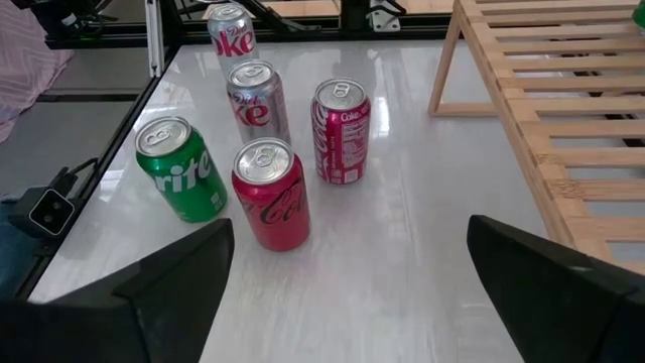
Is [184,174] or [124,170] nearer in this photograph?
[184,174]

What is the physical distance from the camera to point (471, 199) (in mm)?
400

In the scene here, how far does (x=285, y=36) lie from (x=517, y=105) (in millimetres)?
522

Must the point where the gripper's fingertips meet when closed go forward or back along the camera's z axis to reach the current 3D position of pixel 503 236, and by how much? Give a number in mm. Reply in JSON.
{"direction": "back", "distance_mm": 21}

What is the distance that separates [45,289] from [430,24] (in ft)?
2.49

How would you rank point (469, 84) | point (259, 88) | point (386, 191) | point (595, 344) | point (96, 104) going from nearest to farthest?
point (595, 344)
point (259, 88)
point (386, 191)
point (469, 84)
point (96, 104)

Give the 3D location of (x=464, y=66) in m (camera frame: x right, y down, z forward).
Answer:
(0.258, -0.204, 0.578)

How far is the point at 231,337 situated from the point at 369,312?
0.14 meters

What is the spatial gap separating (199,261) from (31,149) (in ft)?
7.58

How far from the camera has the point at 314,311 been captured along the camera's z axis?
1.074ft

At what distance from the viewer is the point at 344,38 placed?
0.65 meters

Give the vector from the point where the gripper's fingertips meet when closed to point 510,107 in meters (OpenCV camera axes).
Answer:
(0.137, -0.075, 0.141)

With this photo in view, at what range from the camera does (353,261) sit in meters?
0.36

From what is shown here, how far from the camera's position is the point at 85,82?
217.8 cm

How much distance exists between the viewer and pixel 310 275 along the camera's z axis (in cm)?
35.1

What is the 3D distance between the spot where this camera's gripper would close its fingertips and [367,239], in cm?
27.3

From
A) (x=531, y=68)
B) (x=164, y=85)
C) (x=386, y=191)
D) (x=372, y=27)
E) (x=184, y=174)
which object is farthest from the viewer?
(x=372, y=27)

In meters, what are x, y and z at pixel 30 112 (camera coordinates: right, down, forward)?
(-1.806, -0.423, 2.012)

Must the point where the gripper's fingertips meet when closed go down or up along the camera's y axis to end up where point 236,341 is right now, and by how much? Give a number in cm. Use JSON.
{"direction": "down", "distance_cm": 13.8}

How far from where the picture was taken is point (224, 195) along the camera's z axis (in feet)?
1.30

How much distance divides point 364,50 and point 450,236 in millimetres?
410

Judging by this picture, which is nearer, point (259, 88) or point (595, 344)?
point (595, 344)

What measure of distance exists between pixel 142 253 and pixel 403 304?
11.79 inches

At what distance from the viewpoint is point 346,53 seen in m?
0.62

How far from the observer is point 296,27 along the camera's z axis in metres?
0.66

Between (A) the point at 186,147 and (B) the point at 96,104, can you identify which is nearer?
(A) the point at 186,147

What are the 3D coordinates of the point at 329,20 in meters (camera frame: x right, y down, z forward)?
(0.019, -0.331, 0.672)
